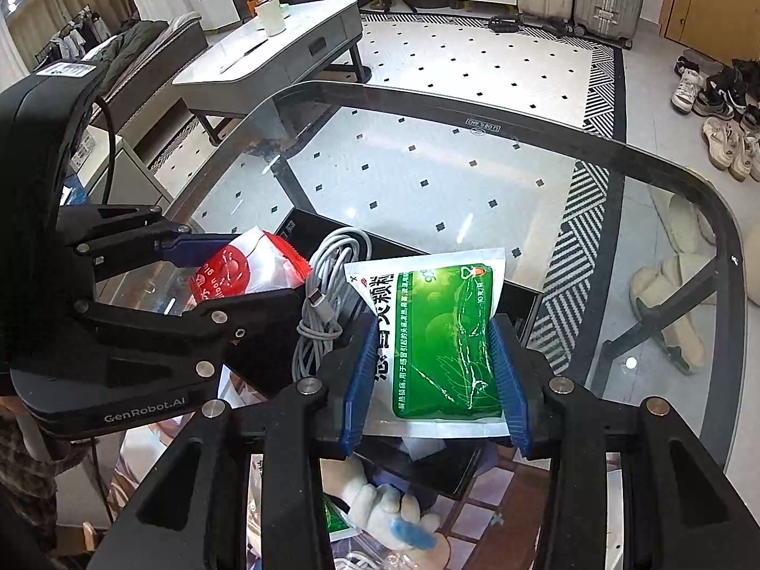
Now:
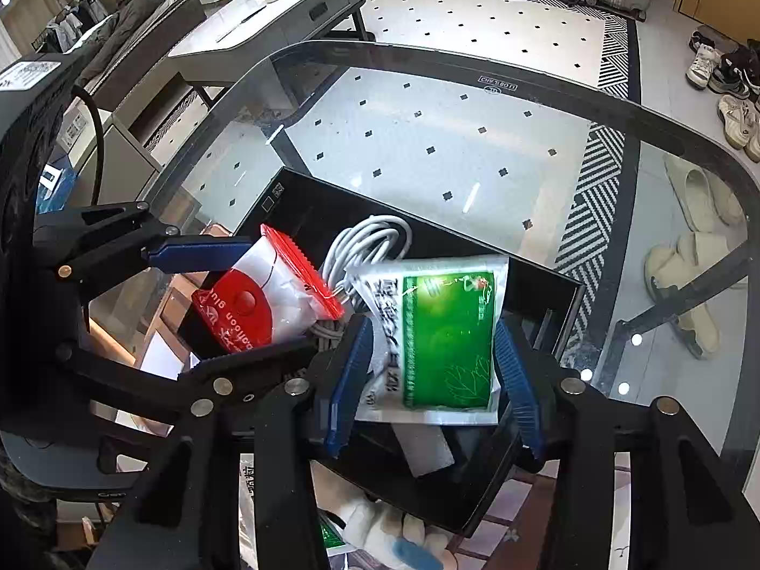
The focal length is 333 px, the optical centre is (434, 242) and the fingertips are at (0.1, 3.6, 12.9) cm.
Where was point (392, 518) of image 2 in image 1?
[391, 499]
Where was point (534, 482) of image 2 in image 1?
[515, 469]
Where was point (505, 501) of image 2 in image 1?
[491, 486]
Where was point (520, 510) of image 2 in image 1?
[504, 494]
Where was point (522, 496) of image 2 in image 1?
[506, 482]
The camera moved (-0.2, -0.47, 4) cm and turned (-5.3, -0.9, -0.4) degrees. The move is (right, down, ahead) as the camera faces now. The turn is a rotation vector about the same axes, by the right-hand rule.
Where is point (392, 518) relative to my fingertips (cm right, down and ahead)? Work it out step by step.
Same point in image 1: (391, 499)
Lens distortion: too large to triangulate
Depth ≈ 13.1 cm
Right of the camera ≈ -2.3 cm
Down from the camera ≈ 14.8 cm
Offset = (right, down, depth) - fingertips = (-2.3, 14.8, 13.1) - (0.1, 3.6, 12.9) = (-2.4, 11.2, 0.2) cm
Between the fingers? no
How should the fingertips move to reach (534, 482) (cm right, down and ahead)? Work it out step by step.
Same point in image 1: (515, 469)
Lens distortion: too large to triangulate
Depth ≈ 14.8 cm
Right of the camera ≈ 5.7 cm
Down from the camera ≈ 13.8 cm
Offset = (right, down, depth) - fingertips = (5.7, 13.8, 14.8) - (0.1, 3.6, 12.9) = (5.6, 10.2, 1.9) cm
Between the fingers? no
